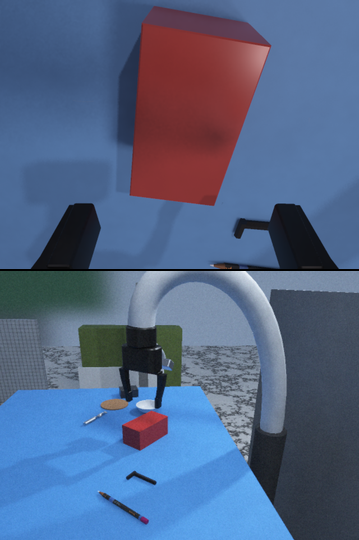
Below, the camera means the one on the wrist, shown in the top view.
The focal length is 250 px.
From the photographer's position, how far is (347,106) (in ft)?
0.660

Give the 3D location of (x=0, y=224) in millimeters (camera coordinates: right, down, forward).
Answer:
(-210, 106, 297)

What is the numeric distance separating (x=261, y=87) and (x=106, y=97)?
0.397 feet

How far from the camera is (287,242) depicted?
0.312 feet

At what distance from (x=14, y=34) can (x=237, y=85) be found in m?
0.157

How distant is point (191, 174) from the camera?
0.555 feet

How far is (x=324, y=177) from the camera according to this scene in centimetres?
24.4

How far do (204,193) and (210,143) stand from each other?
4.4cm

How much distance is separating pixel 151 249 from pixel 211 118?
0.788 feet

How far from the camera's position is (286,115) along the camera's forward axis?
0.207 metres

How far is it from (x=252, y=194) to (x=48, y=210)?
22.3 centimetres

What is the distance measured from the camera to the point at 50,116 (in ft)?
0.695

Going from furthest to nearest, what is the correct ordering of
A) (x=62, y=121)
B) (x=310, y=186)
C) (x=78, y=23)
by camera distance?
(x=310, y=186)
(x=62, y=121)
(x=78, y=23)

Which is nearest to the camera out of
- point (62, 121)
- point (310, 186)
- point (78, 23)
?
point (78, 23)

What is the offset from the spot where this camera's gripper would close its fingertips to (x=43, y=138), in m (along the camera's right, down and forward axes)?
(-0.123, -0.034, 0.111)

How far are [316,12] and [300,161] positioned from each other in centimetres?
12.8

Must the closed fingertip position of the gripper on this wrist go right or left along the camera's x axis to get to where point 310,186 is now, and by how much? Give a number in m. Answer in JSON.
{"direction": "right", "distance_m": 0.128}

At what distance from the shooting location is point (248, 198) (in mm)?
263

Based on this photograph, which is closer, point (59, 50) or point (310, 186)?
point (59, 50)

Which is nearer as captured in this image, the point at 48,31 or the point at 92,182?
the point at 48,31

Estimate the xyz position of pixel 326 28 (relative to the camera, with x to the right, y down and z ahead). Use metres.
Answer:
(0.098, -0.071, 0.169)

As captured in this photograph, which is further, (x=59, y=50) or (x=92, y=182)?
(x=92, y=182)

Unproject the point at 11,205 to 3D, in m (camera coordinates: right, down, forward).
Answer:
(-0.184, 0.078, 0.277)

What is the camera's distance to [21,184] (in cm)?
25.8

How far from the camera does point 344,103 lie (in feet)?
0.654

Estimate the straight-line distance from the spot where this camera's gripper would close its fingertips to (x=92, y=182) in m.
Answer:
0.167
